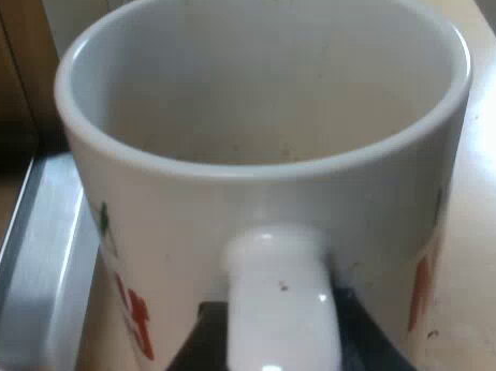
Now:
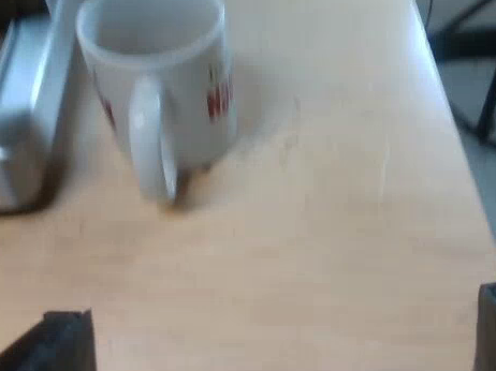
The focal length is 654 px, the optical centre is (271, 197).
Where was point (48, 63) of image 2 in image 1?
[81, 225]
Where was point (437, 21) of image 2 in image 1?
hidden
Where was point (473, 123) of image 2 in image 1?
out of view
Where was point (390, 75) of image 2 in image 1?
out of view
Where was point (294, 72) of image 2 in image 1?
hidden
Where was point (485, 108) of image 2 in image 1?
out of view
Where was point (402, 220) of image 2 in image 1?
out of view
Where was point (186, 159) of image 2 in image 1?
out of view
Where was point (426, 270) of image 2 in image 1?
out of view
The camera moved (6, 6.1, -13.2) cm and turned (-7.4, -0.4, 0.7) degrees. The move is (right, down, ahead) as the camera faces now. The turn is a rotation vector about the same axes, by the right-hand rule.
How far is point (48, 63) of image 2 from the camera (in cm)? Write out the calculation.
Match in image 1: (81, 225)
Lens distortion: small
Corrected for the turn = (81, 225) rotated by (7.4, 0.4, -0.7) degrees = (85, 143)
Disparity in y = 143 - 63 = 80 px
Pixels from centre = 143 - 197 = -54 px
Depth = (focal length * move down - pixels from centre * move ahead) / disparity = (654 * 6.1 - (-54) * (-13.2)) / 80 = (3989.4 - 712.8) / 80 = 3276.6 / 80 = 41.0 cm
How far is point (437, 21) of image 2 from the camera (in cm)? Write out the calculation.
Match in image 1: hidden, so can't triangulate
Estimated depth ≈ 153.8 cm
